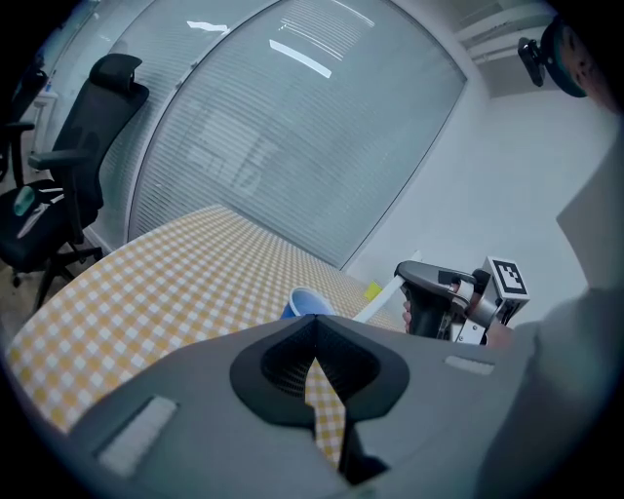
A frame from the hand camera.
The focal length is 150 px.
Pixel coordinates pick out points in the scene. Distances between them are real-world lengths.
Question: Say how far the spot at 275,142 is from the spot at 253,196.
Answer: 22.2 centimetres.

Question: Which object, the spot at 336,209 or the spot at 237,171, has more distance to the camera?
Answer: The spot at 336,209.

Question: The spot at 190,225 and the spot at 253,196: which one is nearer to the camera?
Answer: The spot at 190,225.

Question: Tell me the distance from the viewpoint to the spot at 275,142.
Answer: 47.2 centimetres.

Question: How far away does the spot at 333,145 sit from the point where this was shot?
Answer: 50.9 centimetres.

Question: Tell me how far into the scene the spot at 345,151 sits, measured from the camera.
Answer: 52.3 centimetres.

